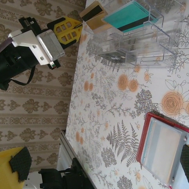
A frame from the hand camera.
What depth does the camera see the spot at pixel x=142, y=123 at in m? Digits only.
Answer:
0.310
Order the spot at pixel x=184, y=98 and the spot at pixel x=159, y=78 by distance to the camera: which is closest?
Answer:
spot at pixel x=184, y=98
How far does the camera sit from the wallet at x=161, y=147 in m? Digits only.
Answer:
0.253
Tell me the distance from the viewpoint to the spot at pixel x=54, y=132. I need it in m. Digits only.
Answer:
0.790
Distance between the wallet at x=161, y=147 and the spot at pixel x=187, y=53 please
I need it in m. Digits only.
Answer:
0.160
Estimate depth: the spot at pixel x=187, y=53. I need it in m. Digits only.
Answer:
0.235
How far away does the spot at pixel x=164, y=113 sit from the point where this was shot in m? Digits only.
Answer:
0.266
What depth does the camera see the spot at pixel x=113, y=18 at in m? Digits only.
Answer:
0.275
